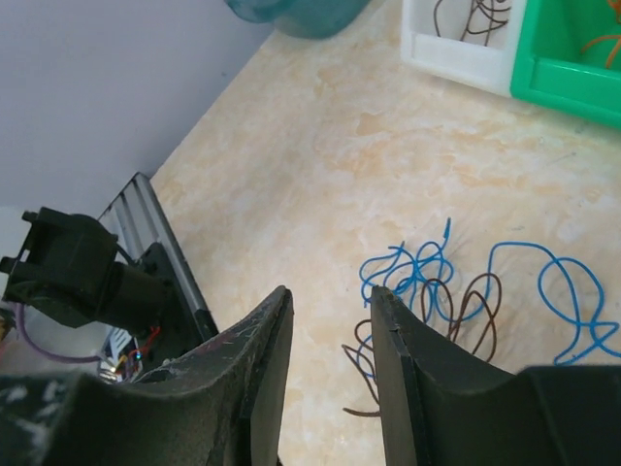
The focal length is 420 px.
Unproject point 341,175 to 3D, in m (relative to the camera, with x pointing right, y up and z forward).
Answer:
(0.030, 0.054, 0.397)

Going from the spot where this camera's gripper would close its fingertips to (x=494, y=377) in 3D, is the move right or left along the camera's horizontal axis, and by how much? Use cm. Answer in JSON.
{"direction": "right", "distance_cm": 2.2}

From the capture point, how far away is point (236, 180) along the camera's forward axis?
512 millimetres

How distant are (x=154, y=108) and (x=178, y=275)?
31.7 cm

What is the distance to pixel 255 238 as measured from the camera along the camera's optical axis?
435mm

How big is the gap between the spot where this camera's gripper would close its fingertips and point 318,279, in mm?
208

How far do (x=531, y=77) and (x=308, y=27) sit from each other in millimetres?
325

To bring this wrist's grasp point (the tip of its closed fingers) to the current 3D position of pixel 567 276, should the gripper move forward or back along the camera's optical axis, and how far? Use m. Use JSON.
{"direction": "forward", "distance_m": 0.083}

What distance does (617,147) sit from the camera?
0.806 feet

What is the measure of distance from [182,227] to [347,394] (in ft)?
1.096

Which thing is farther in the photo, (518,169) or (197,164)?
(197,164)

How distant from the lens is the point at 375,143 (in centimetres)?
38.8

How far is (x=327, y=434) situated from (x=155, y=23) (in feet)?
1.945

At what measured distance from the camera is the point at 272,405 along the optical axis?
10.2 cm

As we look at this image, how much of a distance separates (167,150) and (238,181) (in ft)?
0.871

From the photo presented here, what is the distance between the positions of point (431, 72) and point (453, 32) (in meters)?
0.058

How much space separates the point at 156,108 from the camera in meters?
0.672

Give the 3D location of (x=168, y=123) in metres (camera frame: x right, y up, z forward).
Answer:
(-0.226, 0.175, 0.692)

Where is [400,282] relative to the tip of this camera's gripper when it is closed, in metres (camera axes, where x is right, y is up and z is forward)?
(0.057, -0.014, 0.151)

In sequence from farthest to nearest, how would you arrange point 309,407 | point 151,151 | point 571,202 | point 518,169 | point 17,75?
point 151,151
point 17,75
point 309,407
point 518,169
point 571,202

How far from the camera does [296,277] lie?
373 millimetres

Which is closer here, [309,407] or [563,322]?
[563,322]

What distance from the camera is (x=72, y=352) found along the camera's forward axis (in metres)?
0.557

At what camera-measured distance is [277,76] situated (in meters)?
0.568

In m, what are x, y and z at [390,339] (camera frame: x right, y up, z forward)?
(0.019, -0.025, 0.098)

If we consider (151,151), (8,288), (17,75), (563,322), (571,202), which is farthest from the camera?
(151,151)

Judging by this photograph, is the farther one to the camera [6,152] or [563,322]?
[6,152]
